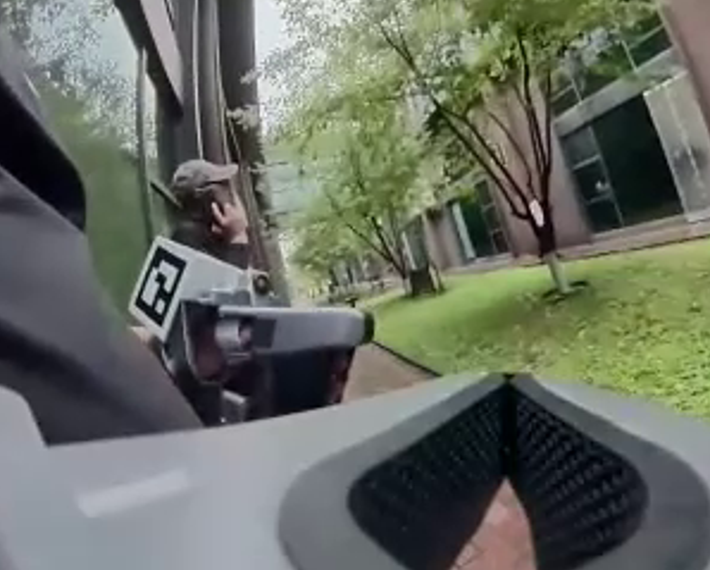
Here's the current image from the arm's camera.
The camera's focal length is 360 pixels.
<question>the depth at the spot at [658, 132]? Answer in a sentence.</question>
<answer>From the viewpoint of this photo, the spot at [658, 132] is 4.26 m away.</answer>
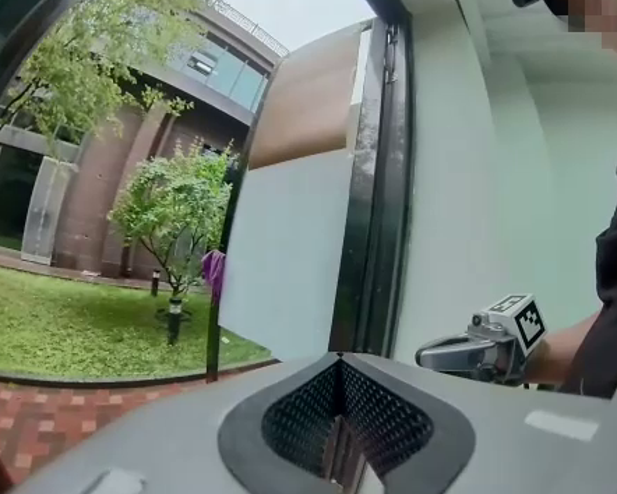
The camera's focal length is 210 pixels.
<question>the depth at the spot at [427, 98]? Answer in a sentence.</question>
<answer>From the viewpoint of this photo, the spot at [427, 98] is 0.64 m away.</answer>
